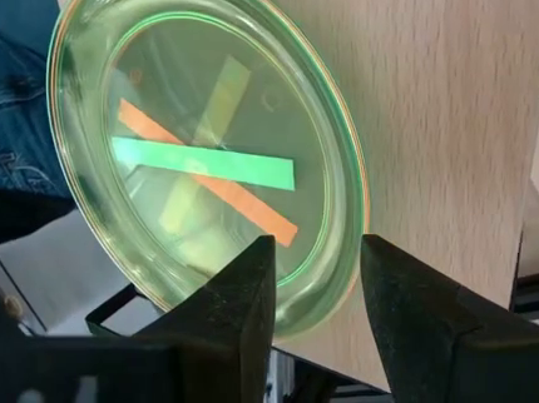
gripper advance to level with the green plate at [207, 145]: 65 mm.
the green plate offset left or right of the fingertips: Left 42 mm.
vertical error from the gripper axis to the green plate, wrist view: Up 11 mm.
